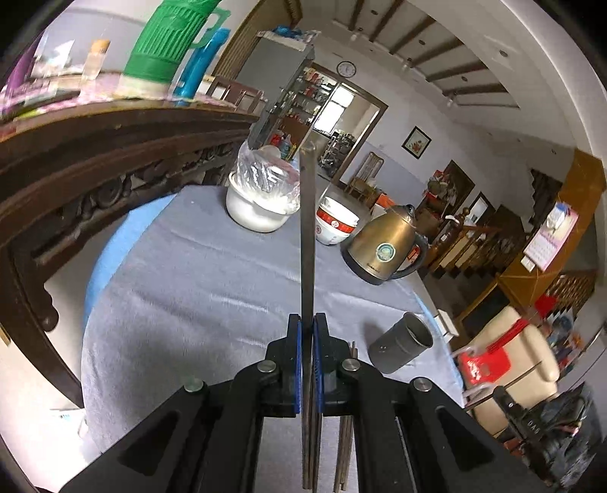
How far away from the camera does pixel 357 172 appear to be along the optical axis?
442.8 cm

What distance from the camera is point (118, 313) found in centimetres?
21.4

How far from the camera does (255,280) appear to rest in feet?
1.32

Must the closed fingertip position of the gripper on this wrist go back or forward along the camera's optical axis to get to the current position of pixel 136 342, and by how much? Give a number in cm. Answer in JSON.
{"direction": "forward", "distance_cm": 7.6}

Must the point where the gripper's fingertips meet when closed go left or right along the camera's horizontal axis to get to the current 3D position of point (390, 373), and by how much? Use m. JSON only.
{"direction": "right", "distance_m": 0.170}

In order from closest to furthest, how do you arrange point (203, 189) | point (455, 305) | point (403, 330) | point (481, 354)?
1. point (403, 330)
2. point (203, 189)
3. point (481, 354)
4. point (455, 305)

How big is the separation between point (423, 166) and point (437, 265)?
2486mm

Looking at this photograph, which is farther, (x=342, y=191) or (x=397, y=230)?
(x=342, y=191)

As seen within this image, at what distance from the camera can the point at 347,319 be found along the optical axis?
45.3 centimetres

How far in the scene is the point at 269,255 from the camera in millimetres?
482

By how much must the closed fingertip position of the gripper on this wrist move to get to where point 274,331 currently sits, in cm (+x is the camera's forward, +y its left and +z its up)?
(20.9, 4.2, -7.3)

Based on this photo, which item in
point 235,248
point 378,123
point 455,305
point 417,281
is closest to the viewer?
point 235,248

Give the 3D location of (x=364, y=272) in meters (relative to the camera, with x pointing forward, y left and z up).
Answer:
(0.613, -0.167, -0.034)

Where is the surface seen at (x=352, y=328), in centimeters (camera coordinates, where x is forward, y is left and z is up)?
(43.7, -9.7, -13.5)

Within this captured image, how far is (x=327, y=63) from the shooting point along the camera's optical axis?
3.22 metres

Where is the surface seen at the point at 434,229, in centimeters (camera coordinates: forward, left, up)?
(432.1, -276.6, 64.4)

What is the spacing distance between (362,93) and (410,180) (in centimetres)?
208.9

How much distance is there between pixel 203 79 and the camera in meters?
1.14

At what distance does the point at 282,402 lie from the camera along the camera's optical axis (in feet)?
0.21

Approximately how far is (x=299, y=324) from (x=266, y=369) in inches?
1.58

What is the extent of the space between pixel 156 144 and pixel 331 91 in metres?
4.59

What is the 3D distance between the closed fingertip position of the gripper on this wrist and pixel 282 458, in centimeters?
20.1

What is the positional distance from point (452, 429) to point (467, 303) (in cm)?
309.3

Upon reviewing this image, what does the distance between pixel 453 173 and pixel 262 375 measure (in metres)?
5.69

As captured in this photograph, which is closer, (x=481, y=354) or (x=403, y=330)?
(x=403, y=330)

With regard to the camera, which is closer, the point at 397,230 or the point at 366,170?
the point at 397,230

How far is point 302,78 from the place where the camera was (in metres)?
3.42
